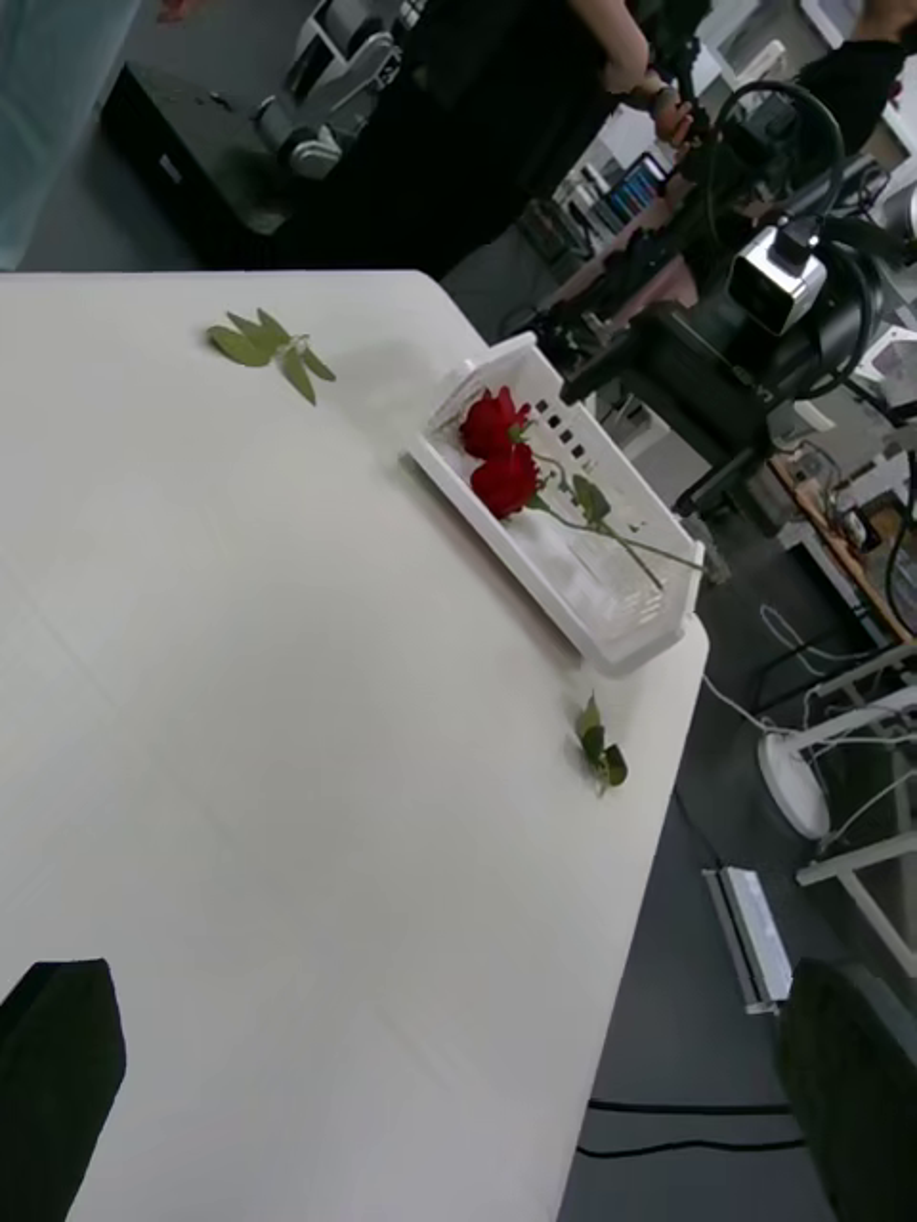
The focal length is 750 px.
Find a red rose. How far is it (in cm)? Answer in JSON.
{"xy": [505, 485], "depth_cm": 81.7}
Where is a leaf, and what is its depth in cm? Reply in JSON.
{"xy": [234, 346], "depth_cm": 68.1}
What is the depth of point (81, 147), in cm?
195.0
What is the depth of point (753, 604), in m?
3.895
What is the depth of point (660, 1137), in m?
1.652
